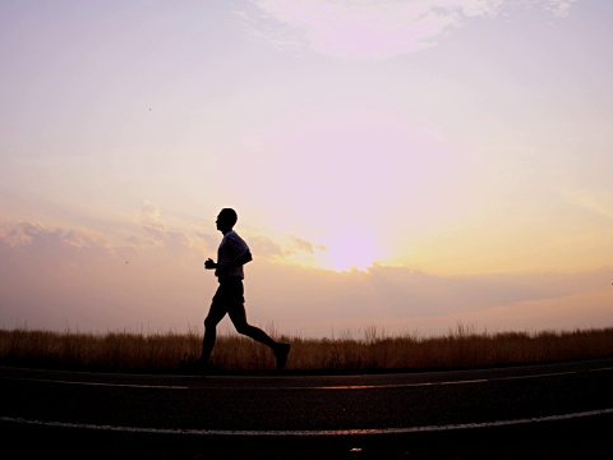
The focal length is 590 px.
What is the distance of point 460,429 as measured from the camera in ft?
15.7

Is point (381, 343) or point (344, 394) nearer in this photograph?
point (344, 394)

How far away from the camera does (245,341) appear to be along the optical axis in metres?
18.0

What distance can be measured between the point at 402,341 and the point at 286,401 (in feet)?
41.9

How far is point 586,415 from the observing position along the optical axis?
5282 millimetres

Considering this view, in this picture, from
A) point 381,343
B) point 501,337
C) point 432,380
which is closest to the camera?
point 432,380

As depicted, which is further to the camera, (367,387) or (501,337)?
(501,337)

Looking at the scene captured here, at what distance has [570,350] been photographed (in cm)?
1625

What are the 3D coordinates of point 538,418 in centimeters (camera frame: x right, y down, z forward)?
(206, 168, 524)

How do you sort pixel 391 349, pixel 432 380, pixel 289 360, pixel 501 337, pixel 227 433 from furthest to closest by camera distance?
pixel 501 337, pixel 391 349, pixel 289 360, pixel 432 380, pixel 227 433

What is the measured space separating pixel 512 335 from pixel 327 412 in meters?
21.2

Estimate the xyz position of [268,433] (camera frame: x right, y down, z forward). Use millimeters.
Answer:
(-302, 1637, 4725)

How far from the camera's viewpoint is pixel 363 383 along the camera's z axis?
8.15 metres

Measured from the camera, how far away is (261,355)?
1292 centimetres

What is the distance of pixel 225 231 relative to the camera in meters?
9.67

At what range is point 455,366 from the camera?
41.1 ft

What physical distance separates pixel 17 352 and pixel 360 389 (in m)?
9.29

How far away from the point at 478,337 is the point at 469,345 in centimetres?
545

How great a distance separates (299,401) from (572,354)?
459 inches

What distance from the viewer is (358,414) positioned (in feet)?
18.2

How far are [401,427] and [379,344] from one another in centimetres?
1233

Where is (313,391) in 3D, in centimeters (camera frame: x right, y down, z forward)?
(9, 197, 716)
